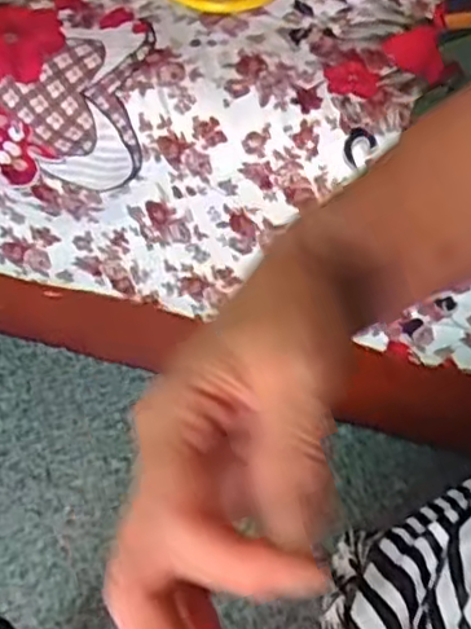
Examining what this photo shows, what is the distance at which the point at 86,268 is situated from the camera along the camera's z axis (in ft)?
2.452

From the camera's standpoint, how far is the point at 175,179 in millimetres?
621

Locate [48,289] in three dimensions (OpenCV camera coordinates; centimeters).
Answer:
(-17.4, -2.5, 78.5)

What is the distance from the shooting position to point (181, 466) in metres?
0.231

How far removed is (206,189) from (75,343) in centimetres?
30.4

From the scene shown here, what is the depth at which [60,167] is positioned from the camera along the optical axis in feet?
2.147

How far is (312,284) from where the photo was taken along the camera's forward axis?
0.269 meters

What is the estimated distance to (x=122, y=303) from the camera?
0.770 meters

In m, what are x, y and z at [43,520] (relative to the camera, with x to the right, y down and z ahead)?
(-0.203, 0.217, 0.926)

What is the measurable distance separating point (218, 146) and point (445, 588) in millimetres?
334

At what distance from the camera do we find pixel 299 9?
2.144 ft

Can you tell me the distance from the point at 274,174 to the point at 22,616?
0.538m

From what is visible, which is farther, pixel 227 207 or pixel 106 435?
pixel 106 435

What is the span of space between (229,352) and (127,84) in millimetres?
398

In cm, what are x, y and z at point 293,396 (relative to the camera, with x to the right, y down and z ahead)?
(1.7, 2.3, 23.9)

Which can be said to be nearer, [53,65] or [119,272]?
[53,65]

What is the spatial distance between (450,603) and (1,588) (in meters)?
0.628

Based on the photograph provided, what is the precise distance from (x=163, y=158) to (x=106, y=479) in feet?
1.471

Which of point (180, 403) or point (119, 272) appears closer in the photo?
point (180, 403)

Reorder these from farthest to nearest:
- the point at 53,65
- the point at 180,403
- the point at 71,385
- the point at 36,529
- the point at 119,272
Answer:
the point at 71,385 > the point at 36,529 > the point at 119,272 > the point at 53,65 > the point at 180,403

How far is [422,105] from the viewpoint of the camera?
55.6 centimetres

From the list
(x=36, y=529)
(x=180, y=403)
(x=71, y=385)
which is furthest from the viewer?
(x=71, y=385)

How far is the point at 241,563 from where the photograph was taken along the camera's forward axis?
0.724 feet
